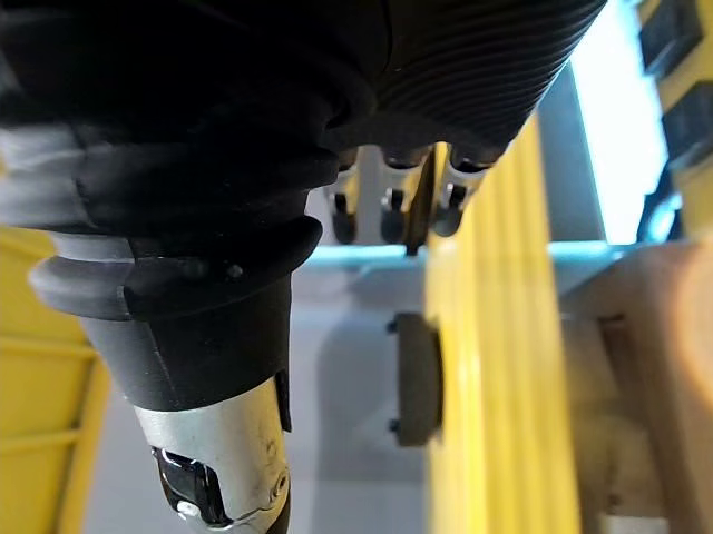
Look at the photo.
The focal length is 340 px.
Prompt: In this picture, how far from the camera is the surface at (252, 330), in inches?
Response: about 2.7 inches

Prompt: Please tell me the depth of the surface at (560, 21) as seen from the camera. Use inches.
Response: about 2.5 inches

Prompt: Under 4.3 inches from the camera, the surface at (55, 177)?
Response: yes

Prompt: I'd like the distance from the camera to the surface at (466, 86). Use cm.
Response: about 7.5 centimetres

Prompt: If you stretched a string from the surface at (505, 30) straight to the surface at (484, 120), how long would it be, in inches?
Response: about 0.9 inches

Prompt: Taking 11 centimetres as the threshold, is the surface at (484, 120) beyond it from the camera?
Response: no

